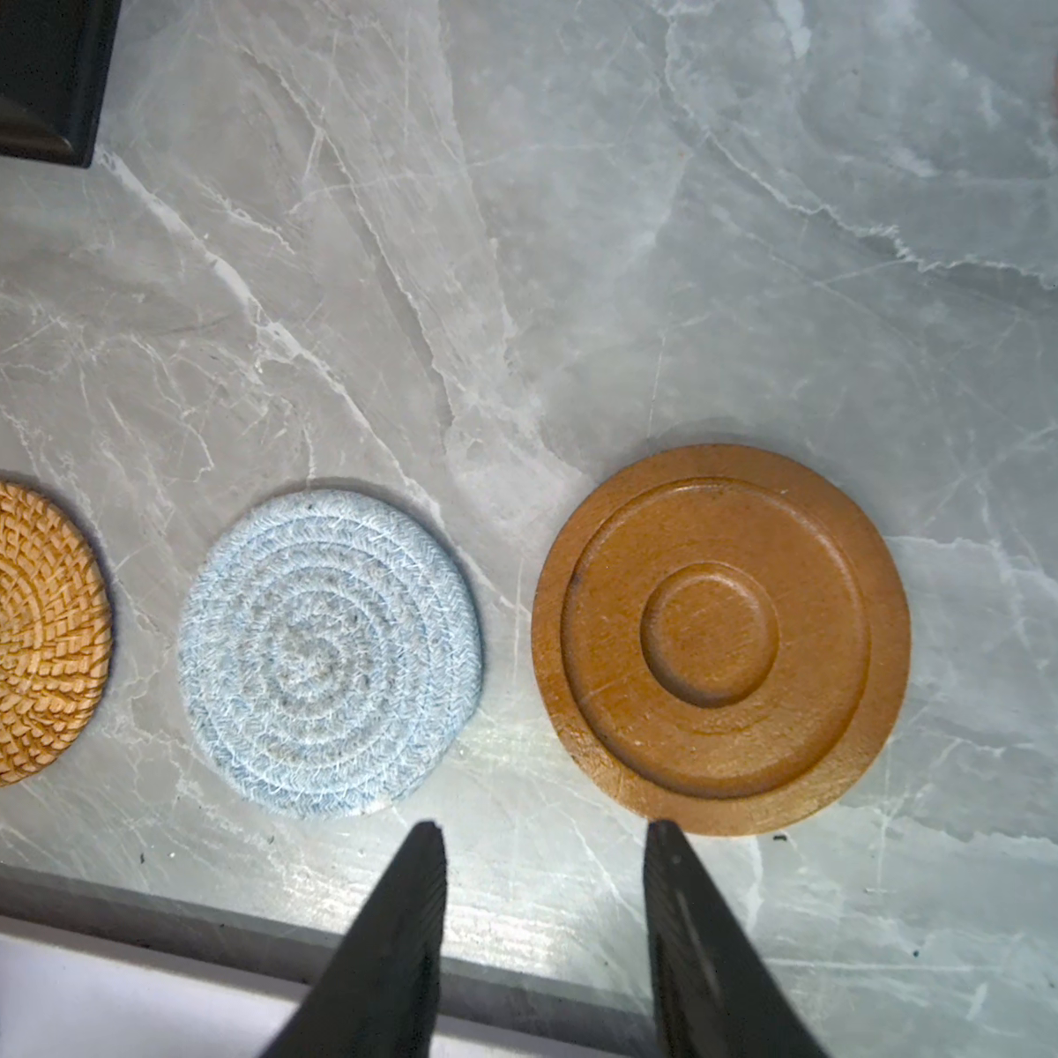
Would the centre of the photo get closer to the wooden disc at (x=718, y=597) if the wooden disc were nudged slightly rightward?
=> no
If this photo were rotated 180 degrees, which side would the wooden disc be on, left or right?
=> left
